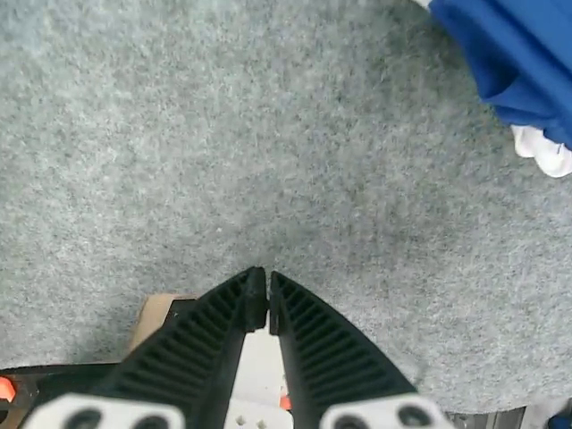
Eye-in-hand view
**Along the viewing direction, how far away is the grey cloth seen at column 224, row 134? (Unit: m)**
I'd estimate 0.184 m.

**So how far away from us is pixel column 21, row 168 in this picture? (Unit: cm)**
Roughly 19.8 cm.

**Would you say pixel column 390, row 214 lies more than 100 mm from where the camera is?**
Yes

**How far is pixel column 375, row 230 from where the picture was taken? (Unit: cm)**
That's 20.6 cm.

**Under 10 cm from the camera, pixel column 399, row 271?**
No

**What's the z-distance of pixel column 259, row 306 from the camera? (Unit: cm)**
Somewhere near 12.2 cm.

